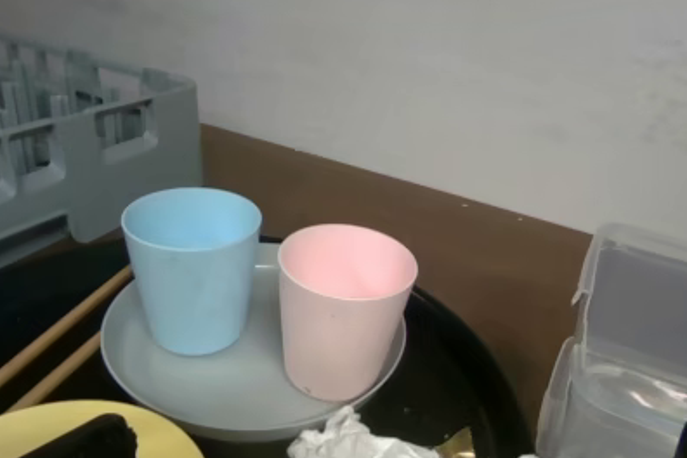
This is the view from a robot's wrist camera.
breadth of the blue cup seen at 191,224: 6.4 cm
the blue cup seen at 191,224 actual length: 10.3 cm
